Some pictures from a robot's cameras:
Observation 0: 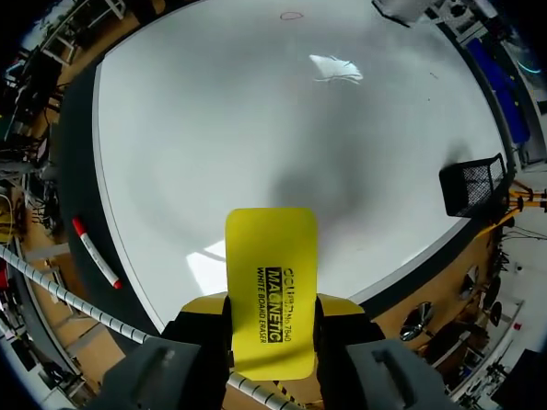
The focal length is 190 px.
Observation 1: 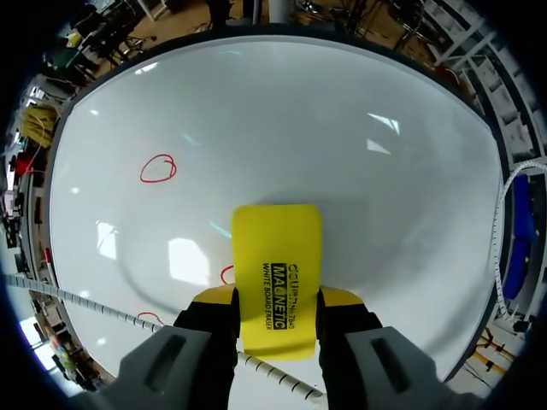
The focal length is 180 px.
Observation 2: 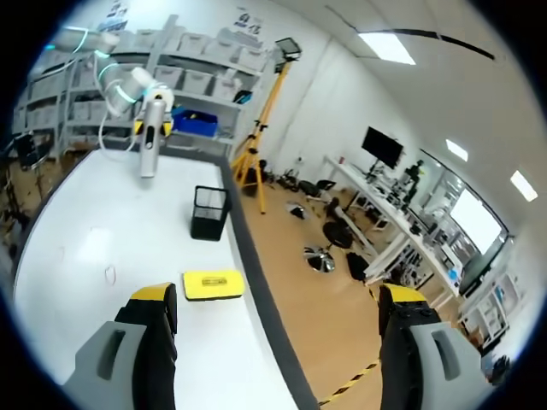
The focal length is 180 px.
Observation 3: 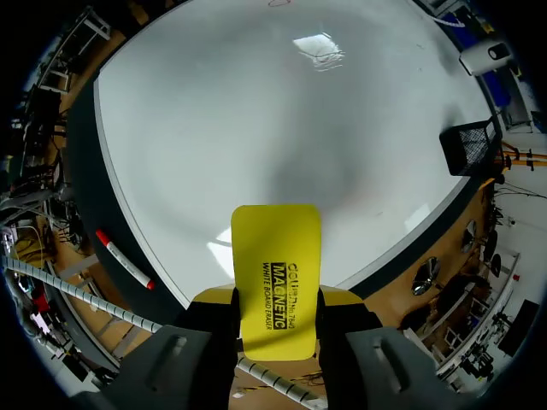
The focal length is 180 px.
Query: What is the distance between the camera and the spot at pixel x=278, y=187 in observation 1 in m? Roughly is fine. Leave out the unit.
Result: 0.12
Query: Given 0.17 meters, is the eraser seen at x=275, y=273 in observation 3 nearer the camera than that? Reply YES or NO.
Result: YES
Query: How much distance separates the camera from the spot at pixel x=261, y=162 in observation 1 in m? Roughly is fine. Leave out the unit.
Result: 0.12
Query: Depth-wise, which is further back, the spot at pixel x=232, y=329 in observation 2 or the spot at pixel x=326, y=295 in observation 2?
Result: spot at pixel x=326, y=295 in observation 2
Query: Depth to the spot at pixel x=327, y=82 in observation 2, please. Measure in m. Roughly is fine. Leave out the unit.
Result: 2.25
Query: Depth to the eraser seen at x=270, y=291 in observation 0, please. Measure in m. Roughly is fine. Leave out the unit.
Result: 0.09
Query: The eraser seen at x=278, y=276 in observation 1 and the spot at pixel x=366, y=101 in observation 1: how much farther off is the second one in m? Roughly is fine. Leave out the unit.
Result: 0.03
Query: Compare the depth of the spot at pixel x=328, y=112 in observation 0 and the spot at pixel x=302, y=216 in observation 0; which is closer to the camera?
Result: spot at pixel x=302, y=216 in observation 0
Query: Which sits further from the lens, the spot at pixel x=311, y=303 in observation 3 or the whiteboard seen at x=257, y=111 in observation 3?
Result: whiteboard seen at x=257, y=111 in observation 3
